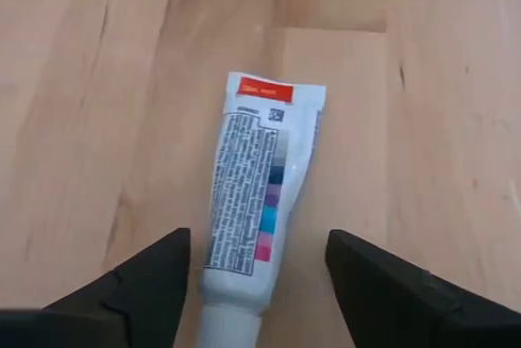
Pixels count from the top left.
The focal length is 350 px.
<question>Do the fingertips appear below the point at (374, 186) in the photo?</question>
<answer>Yes.</answer>
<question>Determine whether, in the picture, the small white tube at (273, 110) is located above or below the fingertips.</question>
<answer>The small white tube at (273, 110) appears above the fingertips in the picture.</answer>
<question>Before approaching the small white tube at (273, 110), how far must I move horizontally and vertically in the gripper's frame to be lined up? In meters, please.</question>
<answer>It's 0.003 meters to the right and 0.037 meters up in the gripper's frame.</answer>
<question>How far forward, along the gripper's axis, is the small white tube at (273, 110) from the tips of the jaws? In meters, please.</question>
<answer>Looks like 0.028 meters.</answer>
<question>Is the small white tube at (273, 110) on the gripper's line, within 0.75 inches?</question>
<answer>No.</answer>
